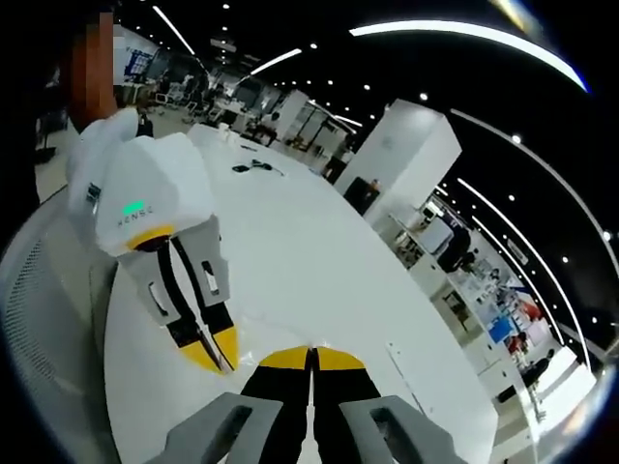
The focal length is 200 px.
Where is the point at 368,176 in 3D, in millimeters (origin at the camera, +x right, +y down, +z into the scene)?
(819, -1007, 2648)

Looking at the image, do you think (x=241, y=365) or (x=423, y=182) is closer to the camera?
(x=241, y=365)

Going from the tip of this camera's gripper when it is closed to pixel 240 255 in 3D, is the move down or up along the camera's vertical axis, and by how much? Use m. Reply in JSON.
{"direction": "up", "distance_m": 0.039}

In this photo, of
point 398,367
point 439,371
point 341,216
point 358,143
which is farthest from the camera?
point 358,143

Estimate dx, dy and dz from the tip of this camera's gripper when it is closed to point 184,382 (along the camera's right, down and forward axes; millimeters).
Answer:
(-175, 118, 56)

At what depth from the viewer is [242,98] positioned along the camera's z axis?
4026 millimetres

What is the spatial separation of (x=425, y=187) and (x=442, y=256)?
115.8 cm

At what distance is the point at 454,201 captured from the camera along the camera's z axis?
15.886 feet

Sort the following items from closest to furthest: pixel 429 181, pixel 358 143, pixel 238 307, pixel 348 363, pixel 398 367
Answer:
pixel 348 363, pixel 238 307, pixel 398 367, pixel 429 181, pixel 358 143

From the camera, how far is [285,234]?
24.24 inches

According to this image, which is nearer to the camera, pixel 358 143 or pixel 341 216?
pixel 341 216

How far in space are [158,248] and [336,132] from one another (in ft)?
20.307

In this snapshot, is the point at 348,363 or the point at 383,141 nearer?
the point at 348,363

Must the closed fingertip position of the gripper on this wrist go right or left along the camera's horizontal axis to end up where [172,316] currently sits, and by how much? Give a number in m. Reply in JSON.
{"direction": "left", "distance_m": 0.118}

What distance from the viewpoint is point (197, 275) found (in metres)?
0.133

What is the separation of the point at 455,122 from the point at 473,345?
3176 millimetres

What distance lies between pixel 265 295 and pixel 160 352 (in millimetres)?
234

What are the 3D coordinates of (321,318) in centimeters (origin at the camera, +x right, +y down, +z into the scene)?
(2.5, 15.3, 42.8)

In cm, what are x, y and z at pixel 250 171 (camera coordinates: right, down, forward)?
(-27.7, -35.3, 86.1)

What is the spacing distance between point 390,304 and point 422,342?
185mm

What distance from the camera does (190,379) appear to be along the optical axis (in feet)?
0.631

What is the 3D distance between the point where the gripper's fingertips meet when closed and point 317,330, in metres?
0.291

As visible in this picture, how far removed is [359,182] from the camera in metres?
2.581

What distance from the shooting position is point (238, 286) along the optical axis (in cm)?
36.8

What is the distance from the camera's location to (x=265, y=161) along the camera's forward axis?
1.114 m

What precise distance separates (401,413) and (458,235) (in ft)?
9.059

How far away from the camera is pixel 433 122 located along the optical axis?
1.942m
